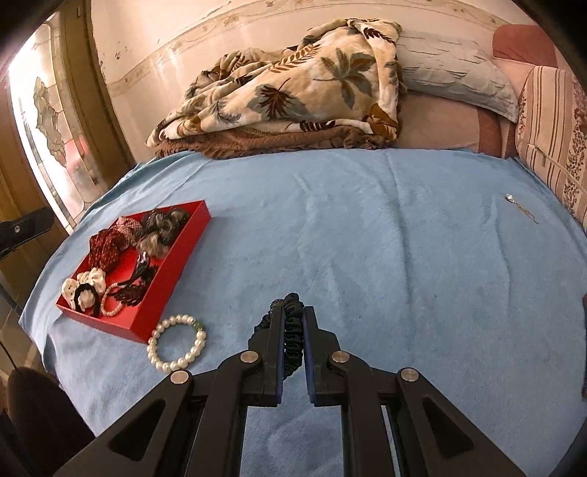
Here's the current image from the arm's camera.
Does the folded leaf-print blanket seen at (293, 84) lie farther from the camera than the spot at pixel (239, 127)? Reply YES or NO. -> NO
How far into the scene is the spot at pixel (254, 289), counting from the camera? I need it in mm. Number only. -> 233
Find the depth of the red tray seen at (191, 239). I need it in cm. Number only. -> 29.8
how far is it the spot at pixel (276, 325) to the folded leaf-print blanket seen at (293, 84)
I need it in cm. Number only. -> 52.4
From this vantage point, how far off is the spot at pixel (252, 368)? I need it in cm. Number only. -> 7.1
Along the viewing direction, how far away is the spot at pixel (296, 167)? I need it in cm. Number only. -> 43.9
